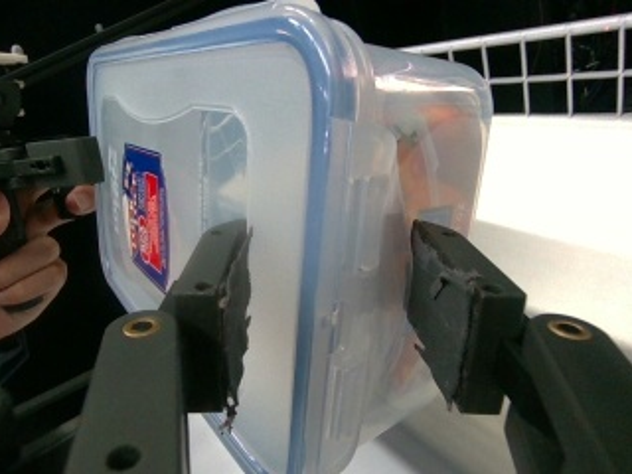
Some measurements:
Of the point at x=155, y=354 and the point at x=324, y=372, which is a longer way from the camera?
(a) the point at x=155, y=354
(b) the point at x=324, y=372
b
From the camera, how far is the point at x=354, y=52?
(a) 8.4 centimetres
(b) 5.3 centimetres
a
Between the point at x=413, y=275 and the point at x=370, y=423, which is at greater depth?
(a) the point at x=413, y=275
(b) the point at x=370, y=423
b
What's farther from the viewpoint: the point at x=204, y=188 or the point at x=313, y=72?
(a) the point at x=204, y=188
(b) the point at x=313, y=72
a
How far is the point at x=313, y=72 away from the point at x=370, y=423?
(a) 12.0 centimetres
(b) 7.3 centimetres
a
